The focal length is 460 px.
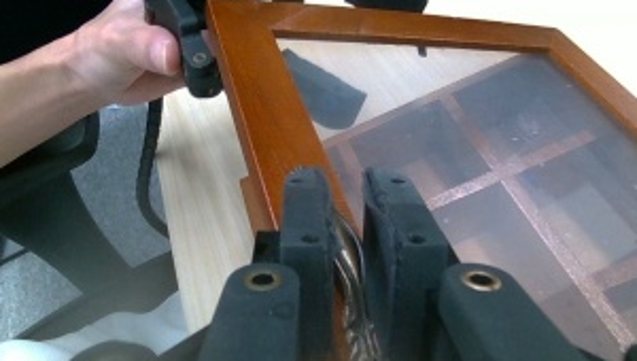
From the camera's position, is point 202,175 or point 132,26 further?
point 202,175

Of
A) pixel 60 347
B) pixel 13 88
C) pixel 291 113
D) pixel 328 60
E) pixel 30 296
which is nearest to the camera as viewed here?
pixel 291 113

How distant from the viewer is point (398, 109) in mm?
193

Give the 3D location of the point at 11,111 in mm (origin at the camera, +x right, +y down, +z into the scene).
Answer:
(-210, -47, 306)

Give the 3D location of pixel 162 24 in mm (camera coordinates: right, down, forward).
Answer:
(-72, -72, 210)

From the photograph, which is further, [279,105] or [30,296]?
[30,296]

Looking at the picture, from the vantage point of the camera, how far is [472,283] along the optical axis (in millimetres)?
72

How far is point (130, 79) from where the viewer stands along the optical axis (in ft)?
0.871

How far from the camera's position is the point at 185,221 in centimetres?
34.2

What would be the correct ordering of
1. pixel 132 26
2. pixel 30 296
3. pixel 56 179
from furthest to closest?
pixel 30 296
pixel 56 179
pixel 132 26

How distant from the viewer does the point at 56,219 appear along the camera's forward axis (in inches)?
18.24

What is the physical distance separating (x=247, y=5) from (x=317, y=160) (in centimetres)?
9.1

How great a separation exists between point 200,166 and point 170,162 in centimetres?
3.1

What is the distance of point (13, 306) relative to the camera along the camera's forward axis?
1.351 metres

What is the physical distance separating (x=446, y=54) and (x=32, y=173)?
34.2cm

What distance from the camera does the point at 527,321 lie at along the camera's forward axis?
6.2 centimetres

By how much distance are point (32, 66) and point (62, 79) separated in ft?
0.080

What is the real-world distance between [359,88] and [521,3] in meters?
0.243

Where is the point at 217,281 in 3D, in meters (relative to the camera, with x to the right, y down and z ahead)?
(-0.067, 0.067, 0.305)

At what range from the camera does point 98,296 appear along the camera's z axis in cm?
50.8

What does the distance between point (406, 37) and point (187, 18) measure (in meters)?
0.103

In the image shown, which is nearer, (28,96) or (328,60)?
(328,60)

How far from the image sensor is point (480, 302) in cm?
6.6
